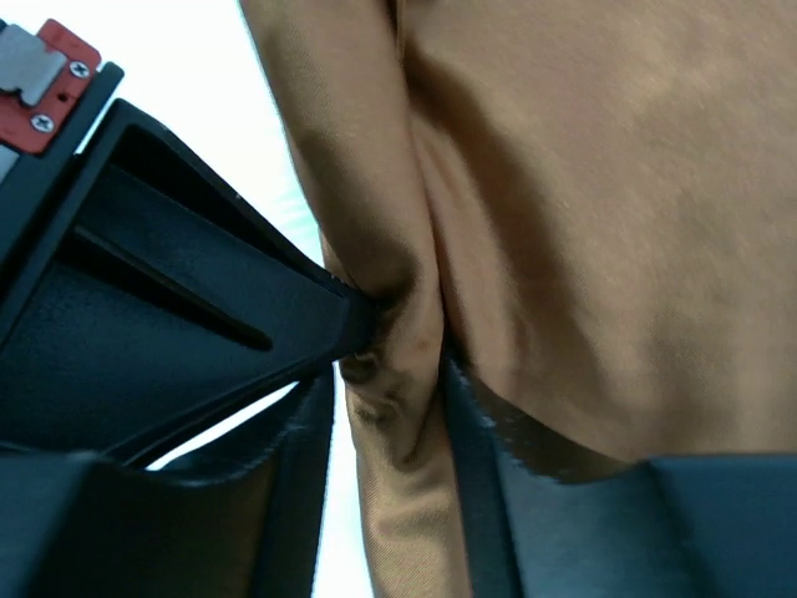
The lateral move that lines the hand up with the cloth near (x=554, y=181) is 4.3 cm to the right.
